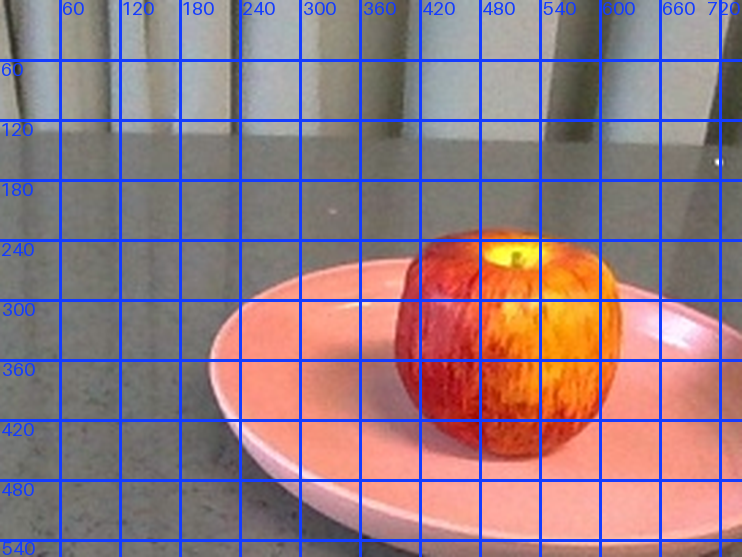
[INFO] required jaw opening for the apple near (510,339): 0.068 m
